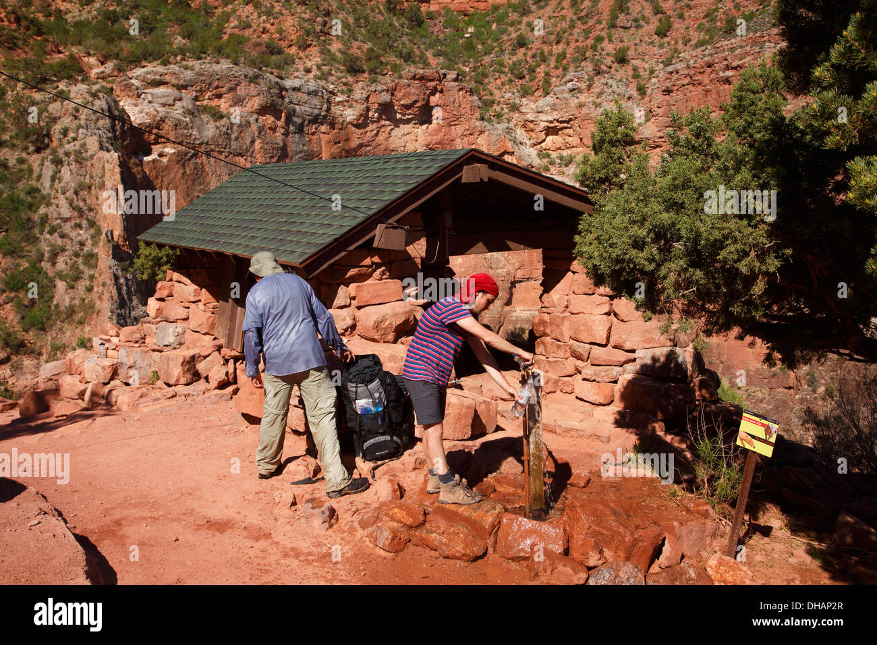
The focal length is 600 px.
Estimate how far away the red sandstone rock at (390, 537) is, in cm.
433.6
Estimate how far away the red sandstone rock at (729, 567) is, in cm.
432.0
